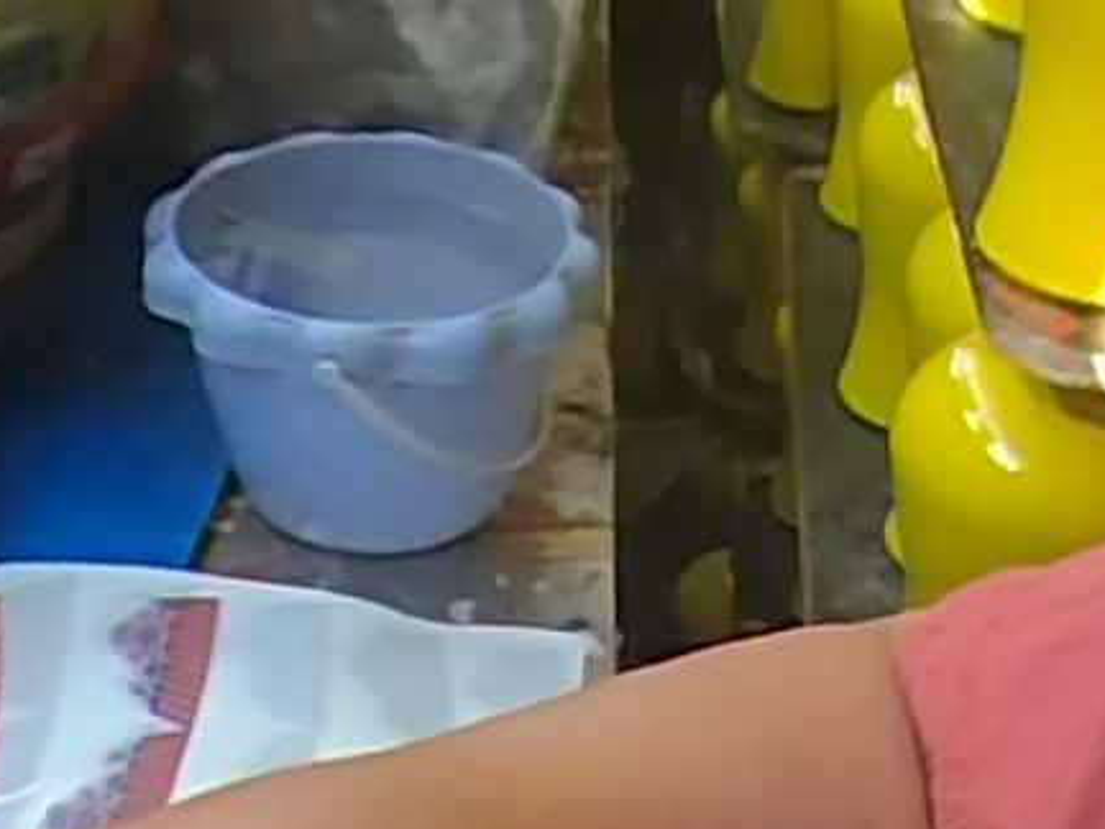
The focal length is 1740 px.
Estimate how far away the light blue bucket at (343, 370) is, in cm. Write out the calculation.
Endpoints: (141, 265), (598, 265)
Real size ≈ 17.8 cm
Apparent size = 598 − 141 = 457 px
Depth = focal length × real size ÷ apparent size = 1740 × 17.8 ÷ 457 = 67.8 cm
